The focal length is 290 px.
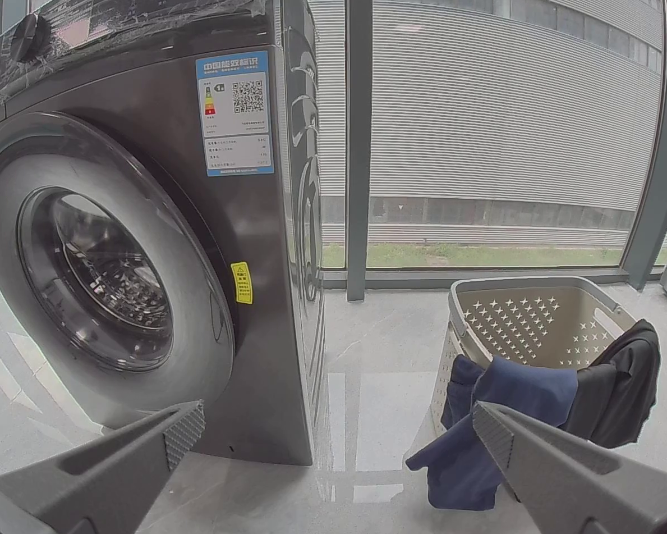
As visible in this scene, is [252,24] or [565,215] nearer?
[252,24]

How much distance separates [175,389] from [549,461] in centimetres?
44.4

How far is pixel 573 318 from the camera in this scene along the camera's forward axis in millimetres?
568

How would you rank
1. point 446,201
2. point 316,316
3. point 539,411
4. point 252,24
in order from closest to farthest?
point 252,24, point 539,411, point 316,316, point 446,201

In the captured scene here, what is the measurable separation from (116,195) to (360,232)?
0.787m

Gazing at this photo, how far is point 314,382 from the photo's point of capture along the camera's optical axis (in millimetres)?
538

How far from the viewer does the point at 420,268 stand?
47.73 inches

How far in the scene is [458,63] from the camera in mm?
822

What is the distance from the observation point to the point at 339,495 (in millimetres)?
503

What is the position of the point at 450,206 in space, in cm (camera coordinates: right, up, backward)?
(45.8, 23.5, -108.0)

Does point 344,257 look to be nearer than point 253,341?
No

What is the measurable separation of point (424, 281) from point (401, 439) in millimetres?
671

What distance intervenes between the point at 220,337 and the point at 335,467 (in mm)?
453

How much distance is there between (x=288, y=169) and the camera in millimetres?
272

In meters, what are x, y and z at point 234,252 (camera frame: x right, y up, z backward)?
(-0.105, 0.015, -0.301)

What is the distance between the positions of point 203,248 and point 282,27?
0.218 m

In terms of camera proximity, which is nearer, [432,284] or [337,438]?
[337,438]

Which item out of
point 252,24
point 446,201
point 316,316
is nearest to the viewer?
point 252,24

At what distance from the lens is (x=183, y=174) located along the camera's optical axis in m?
0.260

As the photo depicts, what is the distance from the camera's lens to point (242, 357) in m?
0.380

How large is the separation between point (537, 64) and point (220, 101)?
1181mm

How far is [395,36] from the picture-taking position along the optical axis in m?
0.790

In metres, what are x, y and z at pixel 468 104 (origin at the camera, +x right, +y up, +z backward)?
(0.480, 0.573, -0.890)
